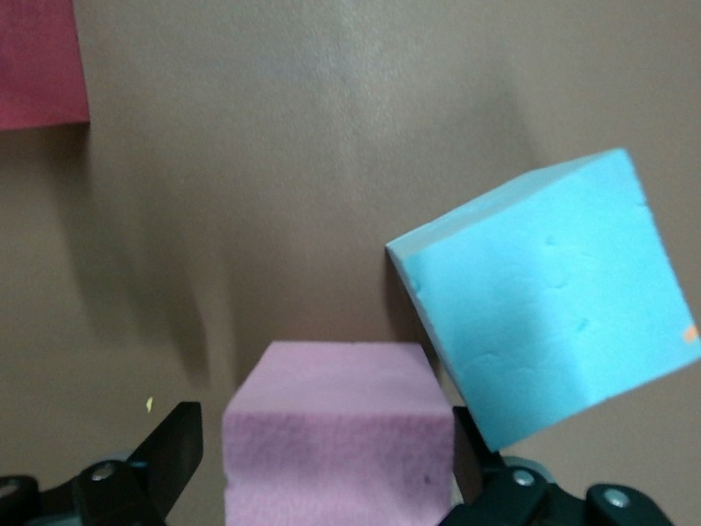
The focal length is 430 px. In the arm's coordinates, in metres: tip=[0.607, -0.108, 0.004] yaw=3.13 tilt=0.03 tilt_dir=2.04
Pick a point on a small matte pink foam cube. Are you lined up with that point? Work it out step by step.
Small matte pink foam cube: at (340, 427)
Spot straight below the gripper: (327, 428)
Offset right in the image ≈ 0.007 m
Offset up in the image ≈ 0.027 m
Image right, in the arm's axes = (cos(yaw), sin(yaw)) = (cos(3.13), sin(3.13)) = (-1.000, 0.012)
Image up, in the arm's axes = (-sin(yaw), cos(yaw)) = (-0.012, -1.000)
Move = offset right × image right + offset up × image up = 0.007 × (-1.000, 0.012) + 0.027 × (-0.012, -1.000) = (-0.007, -0.027) m
Target = tip + move = (0.607, -0.108) + (-0.007, -0.027) = (0.600, -0.135) m
Distance to move = √((-0.007)² + (-0.027)²) = 0.028 m
Lined up (within 0.02 m)? 0.028 ≥ 0.02, so no
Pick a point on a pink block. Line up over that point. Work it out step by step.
Pink block: at (42, 84)
Spot straight below the gripper: (327, 428)
Offset right in the image ≈ -0.088 m
Offset up in the image ≈ 0.125 m
Image right, in the arm's axes = (cos(yaw), sin(yaw)) = (cos(3.13), sin(3.13)) = (-1.000, 0.012)
Image up, in the arm's axes = (-sin(yaw), cos(yaw)) = (-0.012, -1.000)
Move = offset right × image right + offset up × image up = -0.088 × (-1.000, 0.012) + 0.125 × (-0.012, -1.000) = (0.086, -0.126) m
Target = tip + move = (0.607, -0.108) + (0.086, -0.126) = (0.693, -0.234) m
Distance to move = √(0.086² + (-0.126)²) = 0.153 m
Lined up to begin with (within 0.02 m)? 0.153 ≥ 0.02, so no
